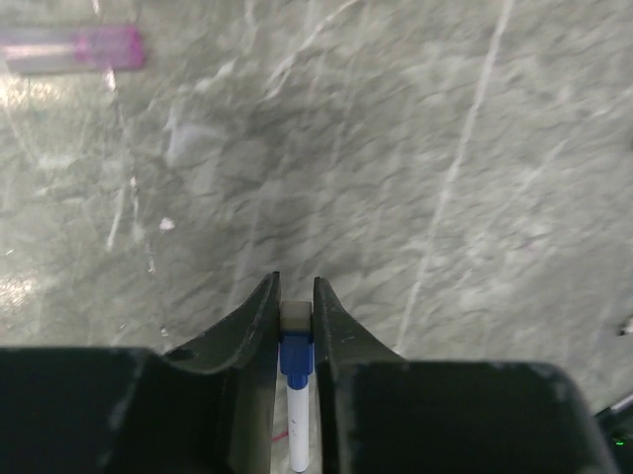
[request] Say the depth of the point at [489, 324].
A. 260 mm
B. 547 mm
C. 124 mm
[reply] A. 260 mm
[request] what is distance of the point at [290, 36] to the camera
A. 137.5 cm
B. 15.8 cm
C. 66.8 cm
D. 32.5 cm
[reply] B. 15.8 cm
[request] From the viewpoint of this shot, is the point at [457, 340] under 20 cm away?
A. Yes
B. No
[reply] B. No
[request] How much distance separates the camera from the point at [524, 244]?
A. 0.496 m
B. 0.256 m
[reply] B. 0.256 m
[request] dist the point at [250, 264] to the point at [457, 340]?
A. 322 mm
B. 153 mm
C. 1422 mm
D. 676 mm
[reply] B. 153 mm
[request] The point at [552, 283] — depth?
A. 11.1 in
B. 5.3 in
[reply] A. 11.1 in
